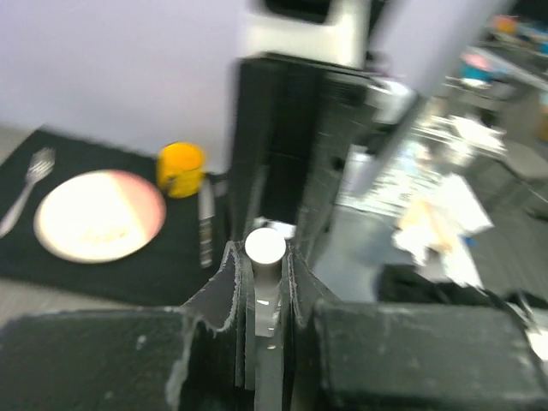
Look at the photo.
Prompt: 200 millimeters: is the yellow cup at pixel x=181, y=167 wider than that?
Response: no

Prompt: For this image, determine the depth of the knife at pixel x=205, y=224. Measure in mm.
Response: Roughly 683 millimeters.

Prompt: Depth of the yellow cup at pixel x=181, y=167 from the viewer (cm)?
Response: I'd say 66.0 centimeters.

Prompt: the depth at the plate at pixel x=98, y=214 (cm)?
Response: Around 62.5 centimeters.

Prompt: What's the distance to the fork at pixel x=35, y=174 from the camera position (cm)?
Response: 64.6 centimeters or so.

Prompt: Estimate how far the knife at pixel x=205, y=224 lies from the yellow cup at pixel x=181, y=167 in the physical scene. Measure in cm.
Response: It's about 12.4 centimeters.

